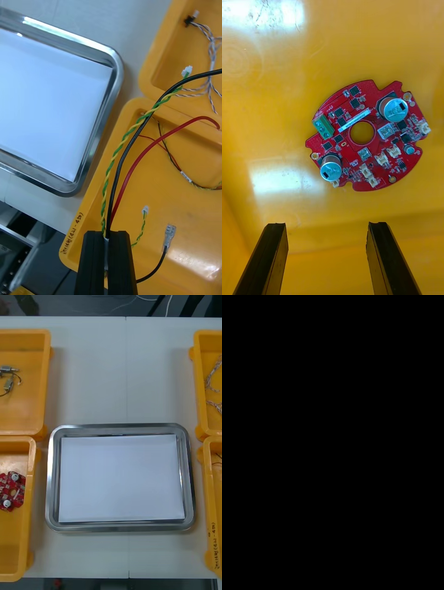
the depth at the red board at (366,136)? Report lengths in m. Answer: 0.149 metres
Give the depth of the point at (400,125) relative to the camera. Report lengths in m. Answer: 0.140 metres
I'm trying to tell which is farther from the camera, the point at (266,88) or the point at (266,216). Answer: the point at (266,216)
